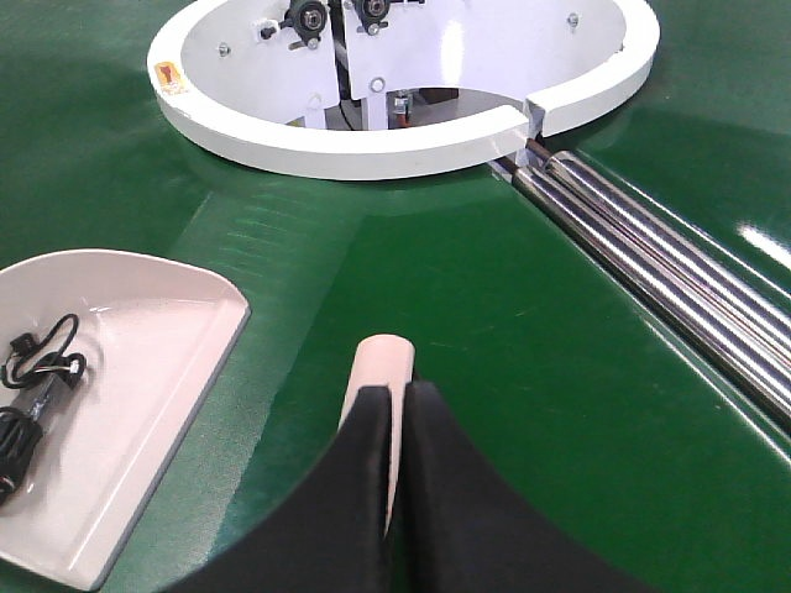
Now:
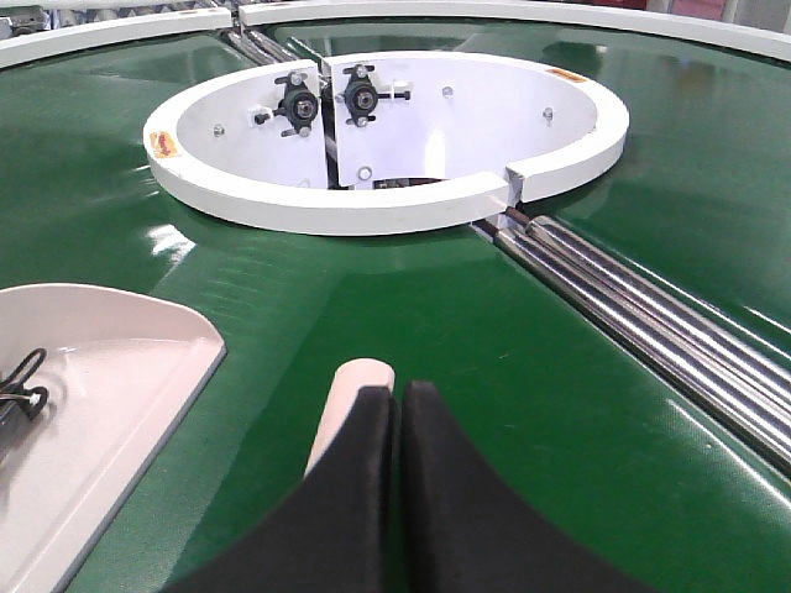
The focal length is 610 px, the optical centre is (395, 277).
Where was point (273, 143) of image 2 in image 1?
[281, 59]
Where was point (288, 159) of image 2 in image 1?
[297, 75]
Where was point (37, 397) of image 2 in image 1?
[76, 365]
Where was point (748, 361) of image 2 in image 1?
[764, 315]
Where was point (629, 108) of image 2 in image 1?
[659, 15]
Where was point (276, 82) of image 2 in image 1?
out of view
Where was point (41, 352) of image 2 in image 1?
[73, 319]
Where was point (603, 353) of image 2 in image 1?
[619, 309]
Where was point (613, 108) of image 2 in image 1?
[642, 18]
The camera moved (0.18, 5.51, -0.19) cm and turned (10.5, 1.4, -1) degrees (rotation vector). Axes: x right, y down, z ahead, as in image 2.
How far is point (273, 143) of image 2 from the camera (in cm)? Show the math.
Same point in image 1: (281, 59)
Lens distortion: small
With the camera's turn undone = (281, 59) rotated by (-10.5, -1.4, 1) degrees = (274, 176)
Parallax in y = 176 - 143 = 33 px
Pixels from centre = 176 - 277 = -101 px
Depth = (focal length × move down - pixels from centre × move ahead) / parallax = (610 × 5.51 - (-101) × (-0.19)) / 33 = (3361.1 - 19.19) / 33 = 3341.91 / 33 = 101.3 cm
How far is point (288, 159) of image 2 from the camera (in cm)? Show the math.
Same point in image 1: (297, 75)
Lens distortion: small
With the camera's turn undone = (297, 75) rotated by (-10.5, -1.4, 1) degrees = (289, 191)
Parallax in y = 191 - 159 = 32 px
Pixels from centre = 191 - 277 = -86 px
Depth = (focal length × move down - pixels from centre × move ahead) / parallax = (610 × 5.51 - (-86) × (-0.19)) / 32 = (3361.1 - 16.34) / 32 = 3344.76 / 32 = 104.5 cm
